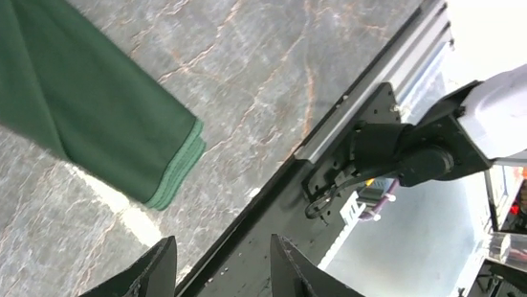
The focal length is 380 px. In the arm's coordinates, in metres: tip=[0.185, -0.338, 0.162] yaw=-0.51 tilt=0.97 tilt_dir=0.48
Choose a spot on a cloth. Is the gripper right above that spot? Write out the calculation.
Cloth: at (1, 39)
Going straight down, the gripper lands at: (91, 203)
Error right in the image ≈ -0.054 m
Error up in the image ≈ 0.098 m
Image right, in the arm's axes = (cos(yaw), sin(yaw)) = (cos(-0.51), sin(-0.51)) = (0.873, -0.488)
Image up, in the arm's axes = (-sin(yaw), cos(yaw)) = (0.488, 0.873)
Move = error right × image right + error up × image up = -0.054 × (0.873, -0.488) + 0.098 × (0.488, 0.873) = (0.001, 0.112) m
New position = tip + move = (0.185, -0.338) + (0.001, 0.112) = (0.186, -0.226) m
Length of the move = √(0.001² + 0.112²) = 0.112 m
Lined up (within 0.02 m)? 0.112 ≥ 0.02, so no
